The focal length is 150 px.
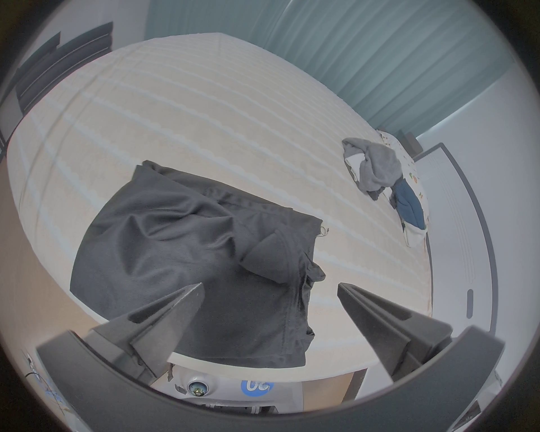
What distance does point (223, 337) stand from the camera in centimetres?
12.7

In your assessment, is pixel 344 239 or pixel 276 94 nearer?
pixel 344 239

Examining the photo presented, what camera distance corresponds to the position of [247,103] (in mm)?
309

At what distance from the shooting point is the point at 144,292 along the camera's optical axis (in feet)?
0.36

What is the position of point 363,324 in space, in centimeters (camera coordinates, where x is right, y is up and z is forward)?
(4.9, -5.7, 5.7)

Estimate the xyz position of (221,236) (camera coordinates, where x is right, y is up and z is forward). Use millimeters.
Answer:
(-57, -25, 168)

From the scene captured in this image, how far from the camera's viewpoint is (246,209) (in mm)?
199

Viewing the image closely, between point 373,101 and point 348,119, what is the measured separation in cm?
79.8

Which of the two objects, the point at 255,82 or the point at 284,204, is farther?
the point at 255,82

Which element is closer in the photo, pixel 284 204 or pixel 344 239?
pixel 284 204

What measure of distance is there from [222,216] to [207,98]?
0.29 meters

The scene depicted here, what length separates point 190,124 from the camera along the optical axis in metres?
0.22

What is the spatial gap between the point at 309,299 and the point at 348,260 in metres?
0.13

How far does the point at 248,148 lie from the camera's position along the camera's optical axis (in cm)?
25.7

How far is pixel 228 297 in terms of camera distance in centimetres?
14.9

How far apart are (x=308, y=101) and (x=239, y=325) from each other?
71.3cm

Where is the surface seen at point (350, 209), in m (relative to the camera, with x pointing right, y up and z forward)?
(0.202, 0.016, 0.334)

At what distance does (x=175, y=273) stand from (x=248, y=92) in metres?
0.46

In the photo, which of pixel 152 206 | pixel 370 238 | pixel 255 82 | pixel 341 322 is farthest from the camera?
pixel 255 82

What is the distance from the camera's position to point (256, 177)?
242 millimetres

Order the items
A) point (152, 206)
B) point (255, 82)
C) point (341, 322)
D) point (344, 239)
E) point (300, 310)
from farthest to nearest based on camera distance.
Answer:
point (255, 82)
point (344, 239)
point (341, 322)
point (300, 310)
point (152, 206)

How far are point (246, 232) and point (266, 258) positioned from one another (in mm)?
42

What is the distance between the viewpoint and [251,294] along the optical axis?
0.530 ft
